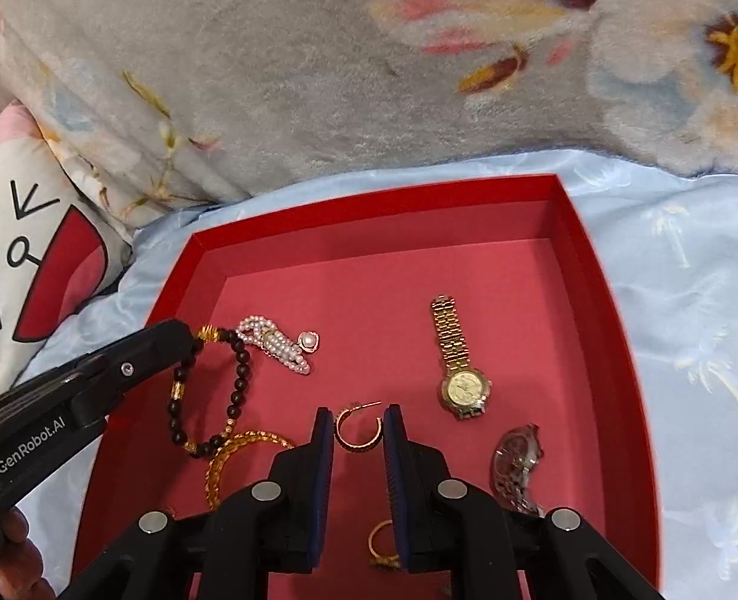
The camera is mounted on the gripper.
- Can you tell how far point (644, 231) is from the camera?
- approximately 7.0in
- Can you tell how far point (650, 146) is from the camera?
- approximately 8.2in
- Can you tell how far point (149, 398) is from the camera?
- approximately 7.3in
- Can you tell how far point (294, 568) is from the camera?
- approximately 2.3in
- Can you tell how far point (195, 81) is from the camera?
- approximately 9.9in
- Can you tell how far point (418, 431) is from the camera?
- approximately 6.5in
